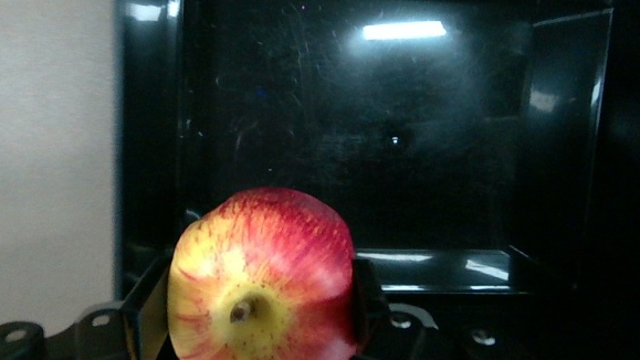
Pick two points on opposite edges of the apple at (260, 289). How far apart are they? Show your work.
Real size ≈ 6.0 cm
Edge pixels: (168, 289), (352, 289)
Size in pixels = 352 − 168 = 184 px
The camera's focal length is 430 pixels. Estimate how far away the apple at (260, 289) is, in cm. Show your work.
Depth = focal length × real size ÷ size in pixels = 430 × 6.0 ÷ 184 = 14.0 cm
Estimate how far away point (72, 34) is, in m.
0.279
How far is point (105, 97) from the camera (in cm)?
28.5
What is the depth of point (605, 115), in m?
0.304
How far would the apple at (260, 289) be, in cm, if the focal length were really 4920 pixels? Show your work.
Depth = focal length × real size ÷ size in pixels = 4920 × 6.0 ÷ 184 = 160.4 cm
